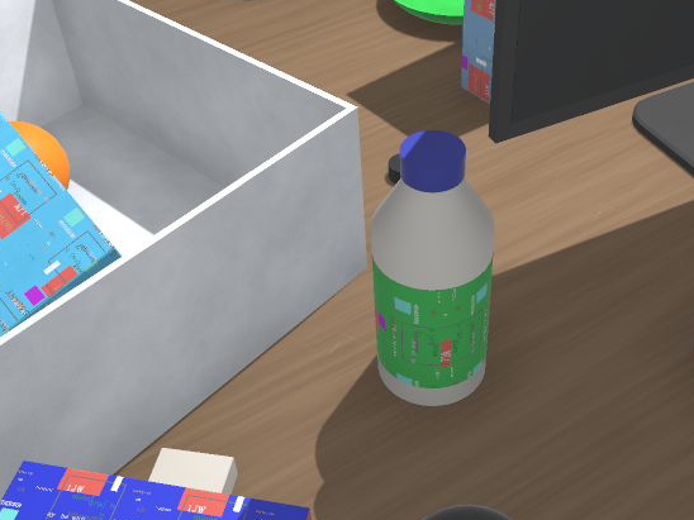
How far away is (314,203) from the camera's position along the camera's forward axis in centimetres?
50.1

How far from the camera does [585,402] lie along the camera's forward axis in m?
0.488

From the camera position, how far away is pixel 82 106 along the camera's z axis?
0.721 meters

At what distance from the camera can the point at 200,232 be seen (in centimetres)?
44.1

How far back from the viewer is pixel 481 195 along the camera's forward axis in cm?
61.9

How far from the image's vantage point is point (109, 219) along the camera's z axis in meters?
0.618

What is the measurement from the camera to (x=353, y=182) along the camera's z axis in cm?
52.1

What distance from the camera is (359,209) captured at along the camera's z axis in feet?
1.762

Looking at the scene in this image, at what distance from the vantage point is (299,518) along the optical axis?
36.1 centimetres
